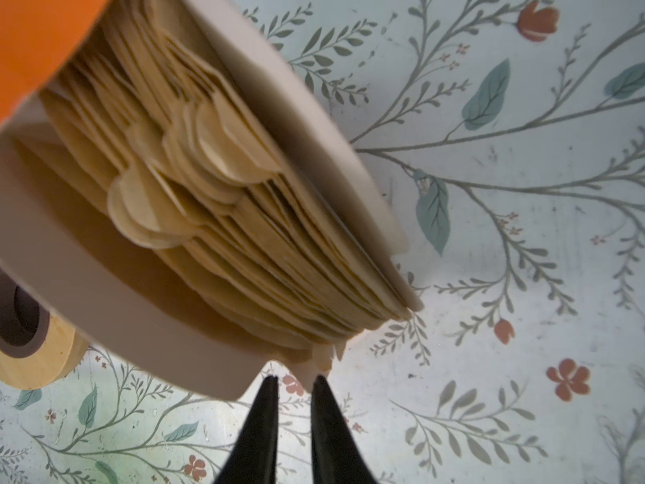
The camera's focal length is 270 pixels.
- What's the range from the camera to the spot at pixel (x=494, y=32), in mm?
- approx. 132 mm
- Find the depth of the spot at pixel (x=586, y=315). Answer in mm.
- approx. 133 mm
- How far off is the spot at pixel (x=308, y=24) from whoever took this picture, in mm?
- approx. 144 mm
- Could you work out the distance between the spot at pixel (x=470, y=423) and the spot at pixel (x=586, y=315), in mm?
- approx. 69 mm
- So how far away from us is the spot at pixel (x=508, y=135) in this picture, in mm?
- approx. 133 mm
- Where along the depth axis is the spot at pixel (x=474, y=154), counting from the camera, in mm?
- approx. 136 mm
- i need the depth for the spot at pixel (x=470, y=423)
Answer in mm.
- approx. 142 mm
